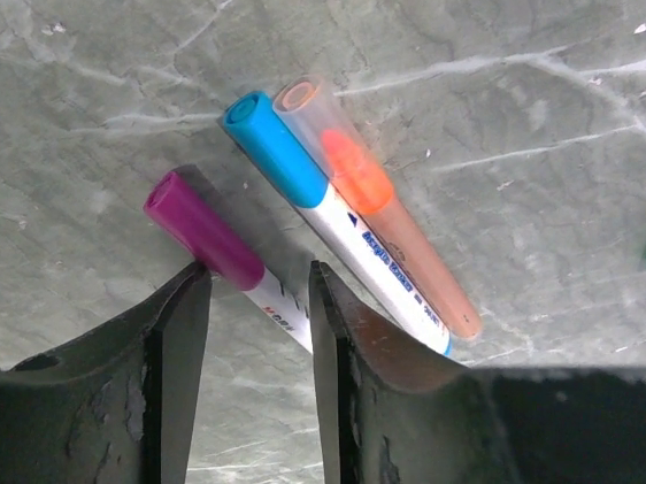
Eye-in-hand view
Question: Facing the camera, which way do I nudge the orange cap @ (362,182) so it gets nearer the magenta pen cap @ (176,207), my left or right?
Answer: right

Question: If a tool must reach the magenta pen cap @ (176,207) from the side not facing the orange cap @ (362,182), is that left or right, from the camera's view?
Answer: left

